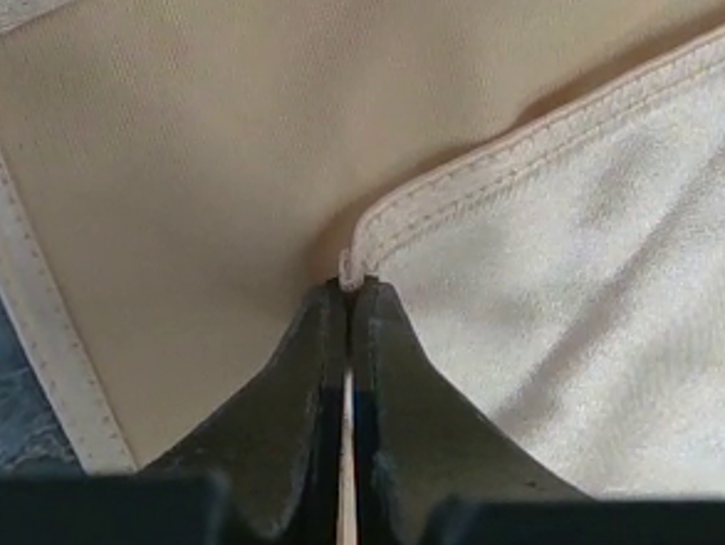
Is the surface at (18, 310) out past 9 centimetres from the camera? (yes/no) yes
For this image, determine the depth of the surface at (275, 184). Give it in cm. 14.6 centimetres
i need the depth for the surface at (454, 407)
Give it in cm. 9.7 centimetres
